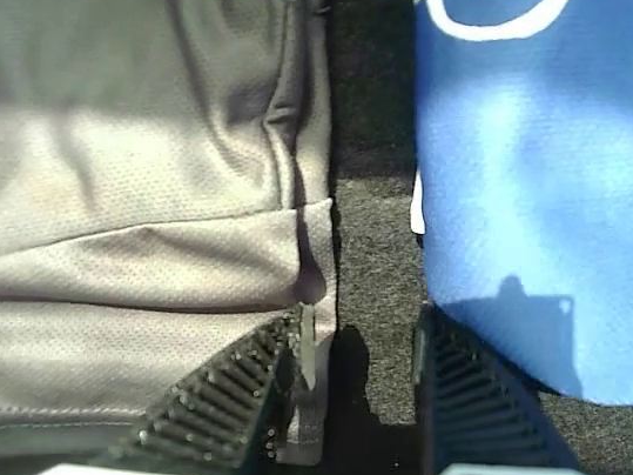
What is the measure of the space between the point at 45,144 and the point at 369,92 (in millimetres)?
95

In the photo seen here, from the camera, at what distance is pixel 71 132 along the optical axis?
0.155m

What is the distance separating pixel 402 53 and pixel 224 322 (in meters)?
0.098

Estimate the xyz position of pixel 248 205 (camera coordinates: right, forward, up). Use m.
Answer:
(-0.020, 0.158, 0.010)

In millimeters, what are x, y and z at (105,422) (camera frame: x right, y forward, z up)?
(-70, 179, -61)

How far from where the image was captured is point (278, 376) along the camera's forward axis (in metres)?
0.115

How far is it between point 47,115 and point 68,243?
0.121 ft

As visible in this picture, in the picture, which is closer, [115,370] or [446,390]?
[446,390]

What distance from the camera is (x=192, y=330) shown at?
0.556 feet

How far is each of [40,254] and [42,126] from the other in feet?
0.121

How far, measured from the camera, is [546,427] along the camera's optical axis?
0.088m

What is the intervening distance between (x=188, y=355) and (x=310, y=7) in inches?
4.34

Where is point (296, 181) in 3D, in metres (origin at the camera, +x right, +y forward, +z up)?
(-0.006, 0.162, 0.017)

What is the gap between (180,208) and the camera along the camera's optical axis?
0.156m

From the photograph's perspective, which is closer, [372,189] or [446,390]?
[446,390]

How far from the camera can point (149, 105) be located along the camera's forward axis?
5.99 inches

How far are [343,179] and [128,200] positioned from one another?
0.208 feet

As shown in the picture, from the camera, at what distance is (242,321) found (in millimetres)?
171

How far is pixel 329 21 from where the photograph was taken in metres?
0.152

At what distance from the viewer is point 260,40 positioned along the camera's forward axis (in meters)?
0.147

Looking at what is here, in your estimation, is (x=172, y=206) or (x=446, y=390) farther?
(x=172, y=206)
